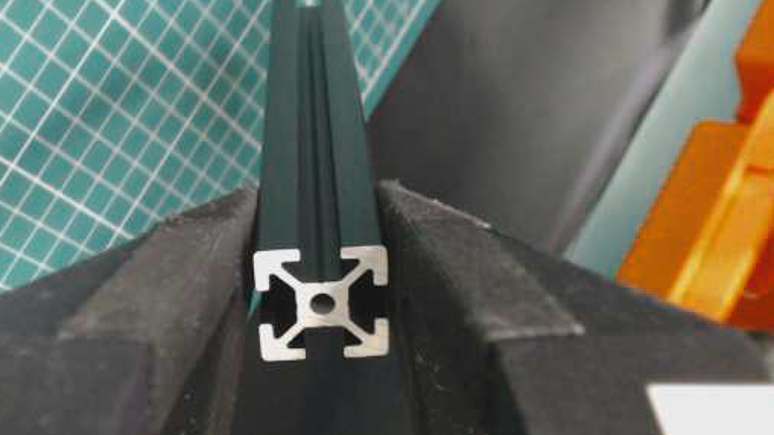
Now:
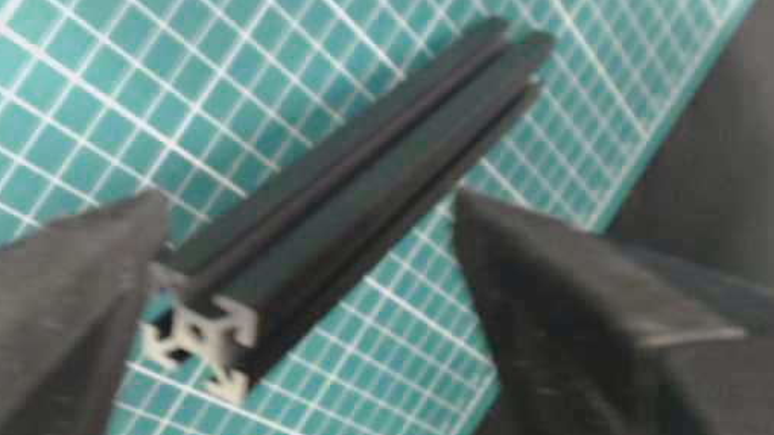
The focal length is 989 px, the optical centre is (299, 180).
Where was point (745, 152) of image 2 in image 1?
[469, 100]
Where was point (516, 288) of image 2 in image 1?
on the gripper
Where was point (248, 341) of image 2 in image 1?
moved
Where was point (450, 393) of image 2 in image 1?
hidden
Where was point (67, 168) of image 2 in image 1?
out of view
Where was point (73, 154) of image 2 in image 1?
out of view
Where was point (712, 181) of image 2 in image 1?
[440, 127]
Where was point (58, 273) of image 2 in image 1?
on the gripper
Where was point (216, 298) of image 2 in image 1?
moved
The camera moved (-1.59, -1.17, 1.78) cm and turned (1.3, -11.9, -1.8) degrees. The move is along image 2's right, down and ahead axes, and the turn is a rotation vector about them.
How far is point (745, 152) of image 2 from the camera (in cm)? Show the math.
In image 1: (469, 100)
Lens distortion: small
Corrected for the turn = (469, 100) rotated by (-1.3, 11.9, 1.8) degrees = (693, 128)
Disparity in x = 693 - 745 = -52 px
Pixels from centre = 693 - 299 = 394 px
Depth = (focal length * move right - pixels from centre * move ahead) / disparity = (989 * (-1.59) - 394 * 1.78) / (-52) = (-1572.51 - 701.32) / (-52) = -2273.83 / (-52) = 43.7 cm
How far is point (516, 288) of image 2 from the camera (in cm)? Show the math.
In image 1: it moves with the camera, so can't triangulate
Depth: about 13.0 cm
